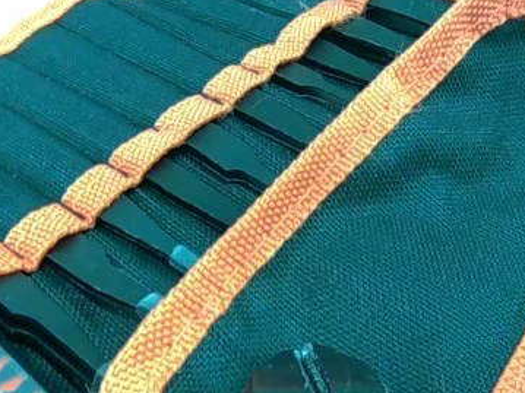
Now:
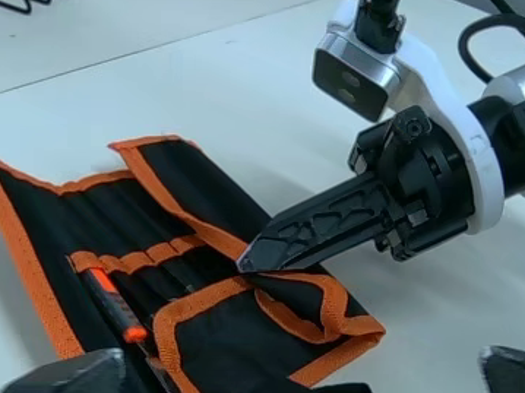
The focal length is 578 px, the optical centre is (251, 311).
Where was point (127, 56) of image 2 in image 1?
out of view
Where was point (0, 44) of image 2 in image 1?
out of view
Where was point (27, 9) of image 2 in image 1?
out of view
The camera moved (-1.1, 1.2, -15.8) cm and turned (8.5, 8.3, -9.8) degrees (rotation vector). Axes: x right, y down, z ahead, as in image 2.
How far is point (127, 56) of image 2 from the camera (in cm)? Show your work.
Same point in image 1: out of view, so can't triangulate
Estimated depth ~ 43.0 cm
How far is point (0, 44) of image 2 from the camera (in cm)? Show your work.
Same point in image 1: out of view, so can't triangulate
Estimated depth ~ 40.6 cm
